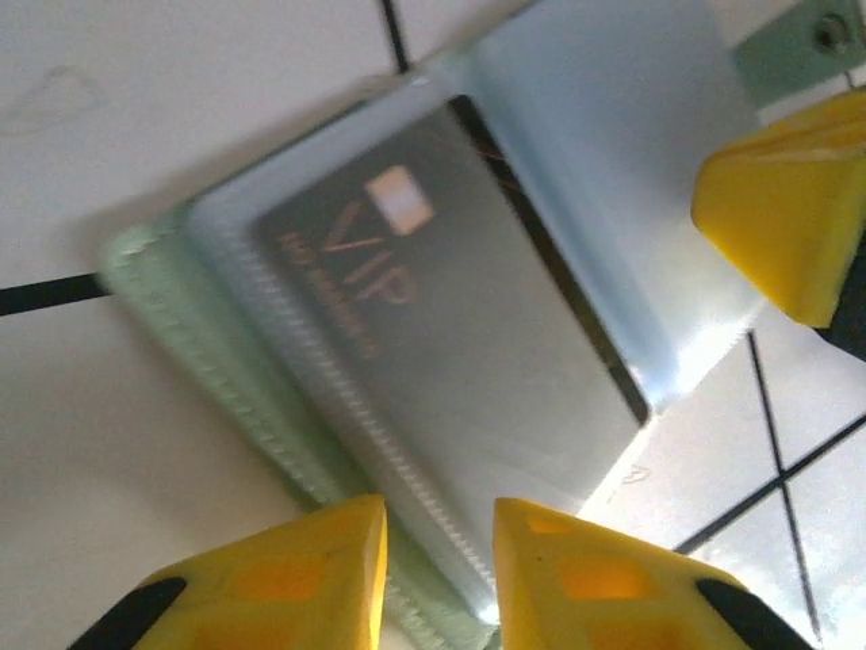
Prompt: Is the end effector positioned to the right of the card holder at pixel (609, 178)?
a. Yes
b. No
Response: b

Prompt: To reach the card holder at pixel (609, 178) in this image, which way should the grey card at pixel (447, 340) go vertically?
a. down
b. up
Response: b

Prompt: Determine if the card holder at pixel (609, 178) sits right or left of the grey card at pixel (447, 340) in the picture.
a. right
b. left
Response: a

